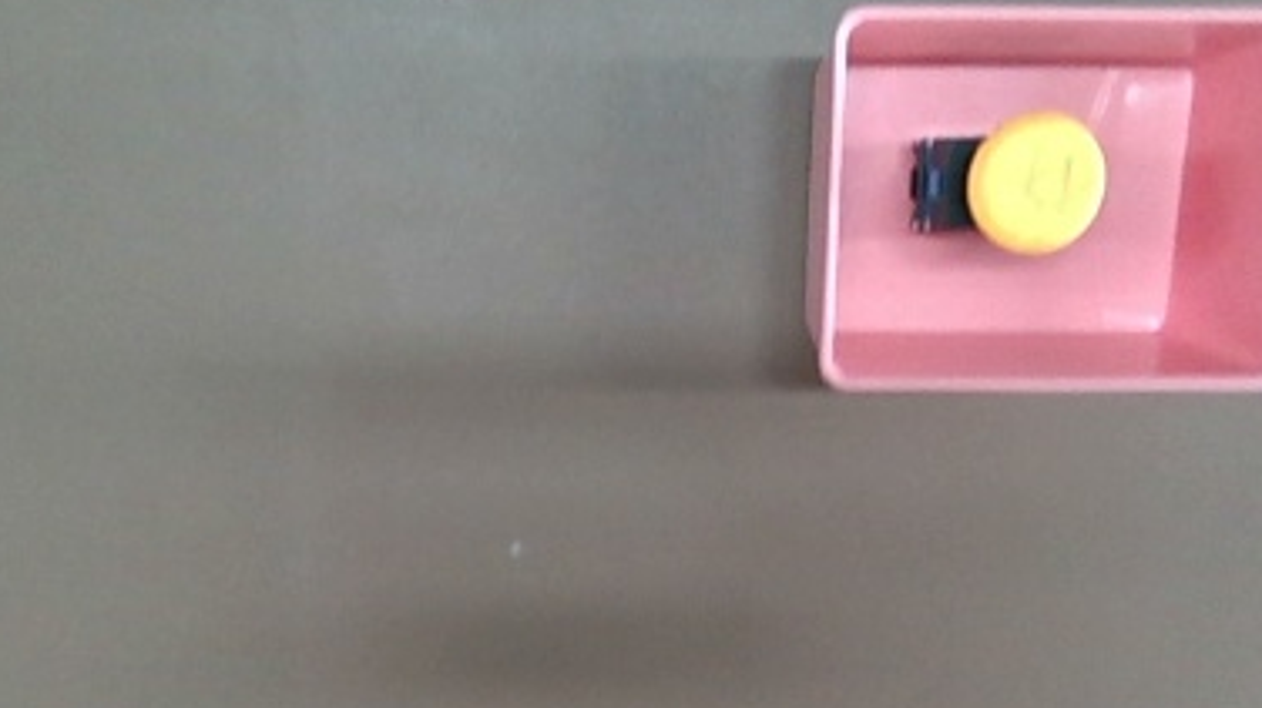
Of the two, the yellow button and the pink tray, the one nearest the camera is the yellow button.
For the yellow button, the width is four centimetres.
